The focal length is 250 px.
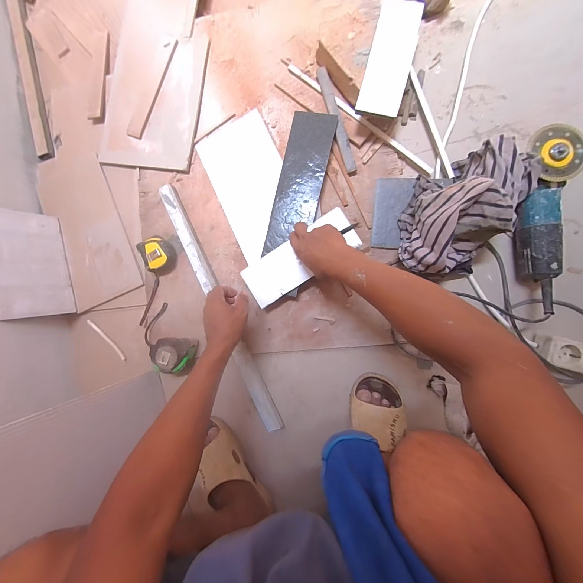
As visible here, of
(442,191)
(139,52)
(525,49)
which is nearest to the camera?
(442,191)

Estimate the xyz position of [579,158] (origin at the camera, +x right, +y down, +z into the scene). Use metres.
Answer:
(0.498, -0.229, 0.429)

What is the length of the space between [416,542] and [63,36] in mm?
1218

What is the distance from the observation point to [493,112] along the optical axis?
20.51 inches

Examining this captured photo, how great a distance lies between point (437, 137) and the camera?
0.517m

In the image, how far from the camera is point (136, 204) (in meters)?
0.611

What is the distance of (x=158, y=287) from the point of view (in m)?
0.597

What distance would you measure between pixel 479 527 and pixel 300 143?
0.608 metres

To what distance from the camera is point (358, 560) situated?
162 mm

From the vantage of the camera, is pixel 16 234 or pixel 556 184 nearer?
pixel 556 184

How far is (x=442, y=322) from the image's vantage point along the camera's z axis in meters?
0.287

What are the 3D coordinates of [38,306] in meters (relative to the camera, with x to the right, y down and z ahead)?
(-0.570, 0.034, 0.559)

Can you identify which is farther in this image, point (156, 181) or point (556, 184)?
point (156, 181)

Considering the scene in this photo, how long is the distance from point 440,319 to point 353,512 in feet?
0.693

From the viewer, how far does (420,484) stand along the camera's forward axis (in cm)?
17.6

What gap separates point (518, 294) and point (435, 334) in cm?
36.7

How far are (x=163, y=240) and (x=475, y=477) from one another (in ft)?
2.137

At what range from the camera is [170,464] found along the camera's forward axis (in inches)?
11.22

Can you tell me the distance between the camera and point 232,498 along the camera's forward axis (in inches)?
18.40

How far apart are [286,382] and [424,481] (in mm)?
405

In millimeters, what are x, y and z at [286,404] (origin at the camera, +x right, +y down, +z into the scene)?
(-10, 255, 560)

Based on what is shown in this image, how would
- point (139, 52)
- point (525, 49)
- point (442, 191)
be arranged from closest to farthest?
point (442, 191) → point (525, 49) → point (139, 52)

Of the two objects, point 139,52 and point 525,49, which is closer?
point 525,49
